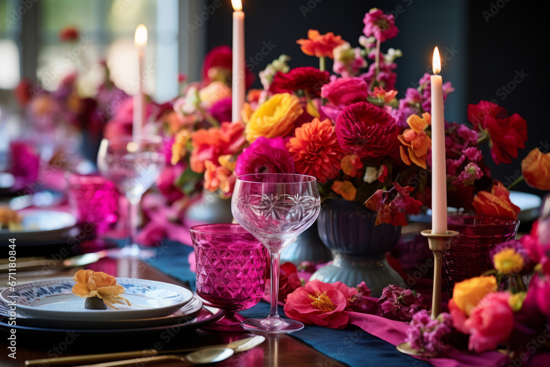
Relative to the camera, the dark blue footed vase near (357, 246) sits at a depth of 966 millimetres.
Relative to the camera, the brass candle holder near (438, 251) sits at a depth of 786 millimetres.
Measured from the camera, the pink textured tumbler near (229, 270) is 880 millimetres away.
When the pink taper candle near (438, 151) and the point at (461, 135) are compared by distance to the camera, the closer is the pink taper candle near (438, 151).
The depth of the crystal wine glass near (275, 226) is 845 millimetres.
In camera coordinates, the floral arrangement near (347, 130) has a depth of 896 millimetres.
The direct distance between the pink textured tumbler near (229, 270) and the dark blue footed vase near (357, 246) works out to 172 millimetres.
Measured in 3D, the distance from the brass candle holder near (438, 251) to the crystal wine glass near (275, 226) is 169 millimetres.
